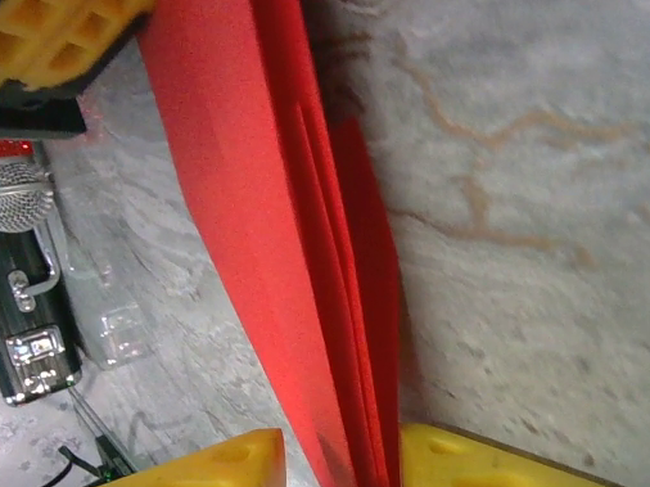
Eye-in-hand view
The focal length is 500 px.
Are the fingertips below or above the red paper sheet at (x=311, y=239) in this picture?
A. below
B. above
A. below
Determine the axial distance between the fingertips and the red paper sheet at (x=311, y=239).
11 millimeters
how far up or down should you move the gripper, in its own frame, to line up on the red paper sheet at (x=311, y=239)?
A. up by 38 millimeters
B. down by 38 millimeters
A. up by 38 millimeters
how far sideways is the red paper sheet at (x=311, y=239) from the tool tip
left by 5 millimeters
